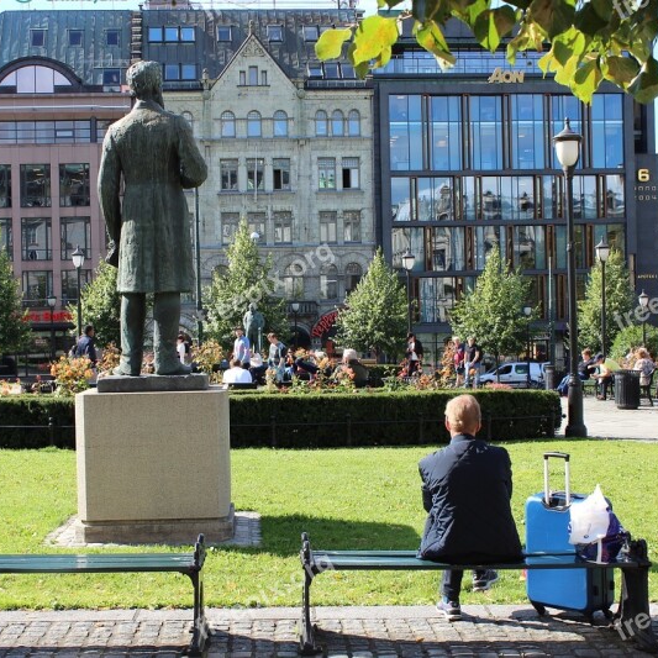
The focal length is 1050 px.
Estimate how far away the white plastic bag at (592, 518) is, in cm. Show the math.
Endpoints: (596, 484), (596, 542)
True span ~ 33.9 cm
Apparent span = 542 - 484 = 58 px
Distance from the camera = focal length * true span / apparent span = 1050 * 33.9 / 58 = 613.7 cm
